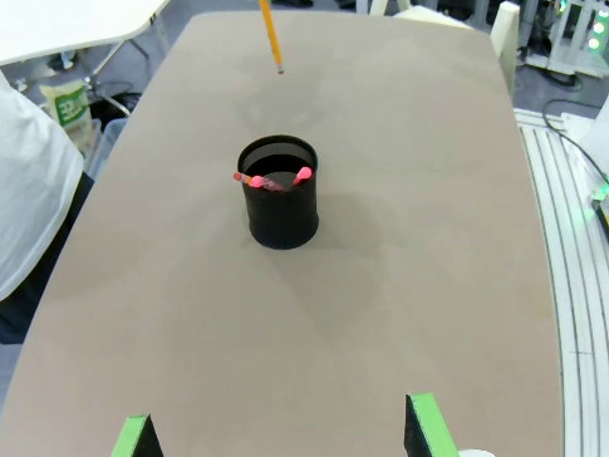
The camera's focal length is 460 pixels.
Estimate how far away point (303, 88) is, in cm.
66.4
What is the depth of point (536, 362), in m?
0.43
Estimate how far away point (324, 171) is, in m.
0.57
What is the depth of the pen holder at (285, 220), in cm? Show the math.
Physical size ≈ 12.4 cm
Opposite edges: (276, 136), (279, 247)
Size in pixels = sqrt((279 - 276)^2 + (247 - 136)^2) = 111 px
Depth = focal length * physical size / size in pixels = 460 * 12.4 / 111 = 51.4 cm
